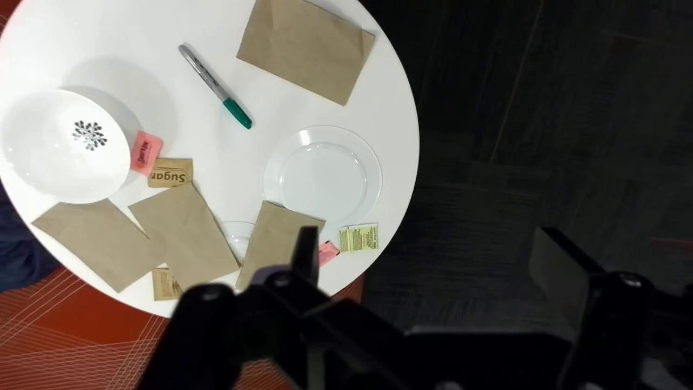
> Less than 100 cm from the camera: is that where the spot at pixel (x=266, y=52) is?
yes
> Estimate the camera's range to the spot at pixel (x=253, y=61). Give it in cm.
54.0 cm
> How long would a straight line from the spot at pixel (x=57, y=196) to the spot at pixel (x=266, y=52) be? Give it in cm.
33.4 cm
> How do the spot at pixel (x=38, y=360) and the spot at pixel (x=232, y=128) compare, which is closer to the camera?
the spot at pixel (x=232, y=128)
